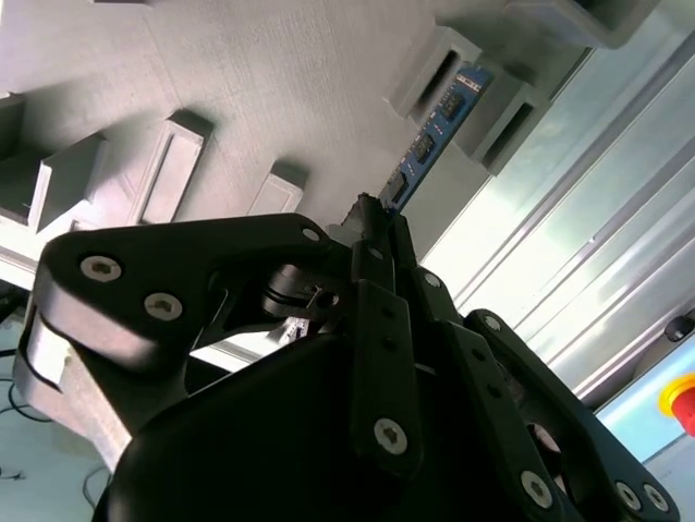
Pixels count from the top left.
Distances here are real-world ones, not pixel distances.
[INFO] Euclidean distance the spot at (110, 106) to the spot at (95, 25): 3 cm
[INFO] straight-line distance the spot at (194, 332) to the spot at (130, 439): 2 cm
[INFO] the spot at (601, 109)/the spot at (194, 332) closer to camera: The spot at (194, 332)
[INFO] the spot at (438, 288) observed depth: 13 cm
